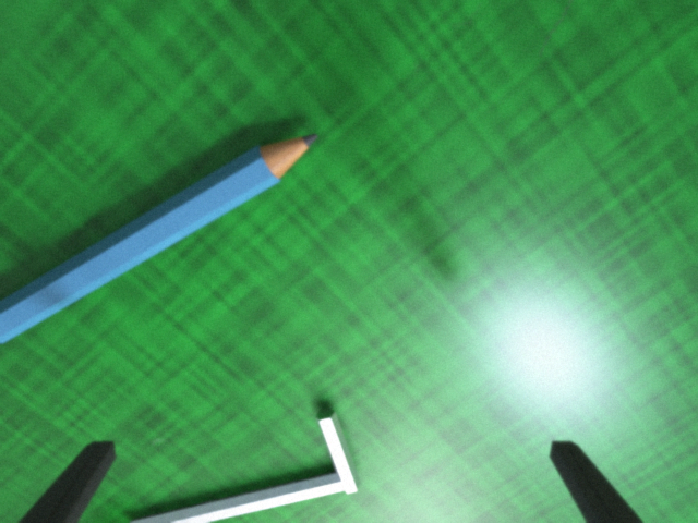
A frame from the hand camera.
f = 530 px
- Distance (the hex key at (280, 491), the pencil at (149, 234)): 8.0 cm.
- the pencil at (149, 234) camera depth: 11.2 cm.
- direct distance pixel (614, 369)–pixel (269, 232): 9.5 cm.
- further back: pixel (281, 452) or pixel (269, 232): Pixel (281, 452).
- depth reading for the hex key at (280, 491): 14.4 cm.
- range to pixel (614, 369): 13.6 cm.
